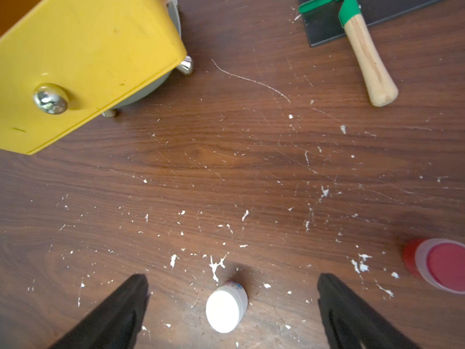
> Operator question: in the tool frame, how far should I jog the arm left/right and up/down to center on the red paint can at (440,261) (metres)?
0.157 meters right, 0.028 meters down
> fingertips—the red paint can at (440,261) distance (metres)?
0.164 meters
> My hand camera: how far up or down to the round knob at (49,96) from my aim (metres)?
0.069 meters up
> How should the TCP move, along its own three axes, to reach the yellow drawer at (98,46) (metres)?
0.094 meters left, 0.102 meters up, 0.107 meters forward
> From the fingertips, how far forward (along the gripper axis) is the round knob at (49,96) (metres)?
0.103 meters
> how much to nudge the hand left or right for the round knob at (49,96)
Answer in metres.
0.140 meters left
